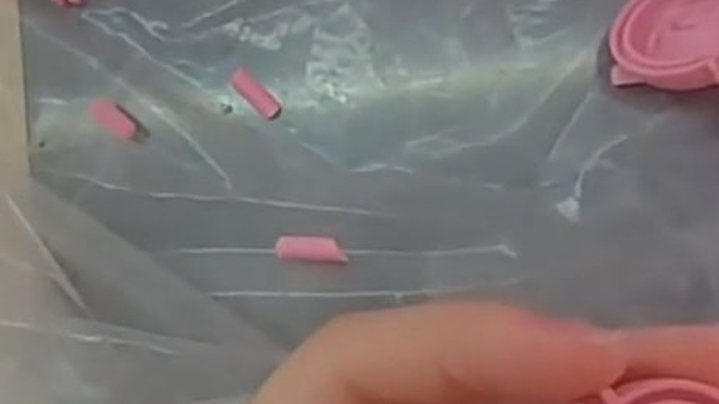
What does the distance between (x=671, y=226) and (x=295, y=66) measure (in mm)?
91

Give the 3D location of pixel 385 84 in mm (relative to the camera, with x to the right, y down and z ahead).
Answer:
(6, -28, 216)

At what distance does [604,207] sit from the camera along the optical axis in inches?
8.37

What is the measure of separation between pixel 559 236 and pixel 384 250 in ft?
0.13

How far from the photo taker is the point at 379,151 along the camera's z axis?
0.709 ft

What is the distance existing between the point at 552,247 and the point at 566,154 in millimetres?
21

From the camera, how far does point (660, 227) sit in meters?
0.21

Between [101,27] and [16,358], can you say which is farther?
[101,27]

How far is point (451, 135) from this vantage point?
0.22m

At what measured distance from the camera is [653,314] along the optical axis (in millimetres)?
211

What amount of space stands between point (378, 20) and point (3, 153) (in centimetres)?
9.8

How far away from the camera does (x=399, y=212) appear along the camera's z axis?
0.21m

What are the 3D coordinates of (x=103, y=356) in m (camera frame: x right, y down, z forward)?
(-0.055, 0.033, 0.193)

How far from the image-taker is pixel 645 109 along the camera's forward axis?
0.21 m

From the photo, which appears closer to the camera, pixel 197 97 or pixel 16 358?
pixel 16 358

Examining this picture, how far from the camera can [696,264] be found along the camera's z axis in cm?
21.1

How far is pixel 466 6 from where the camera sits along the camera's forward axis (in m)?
0.22

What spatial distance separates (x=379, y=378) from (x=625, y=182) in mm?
97

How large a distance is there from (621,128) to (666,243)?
27 mm

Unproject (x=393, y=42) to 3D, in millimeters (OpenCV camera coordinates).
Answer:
(8, -38, 216)

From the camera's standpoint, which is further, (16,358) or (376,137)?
(376,137)
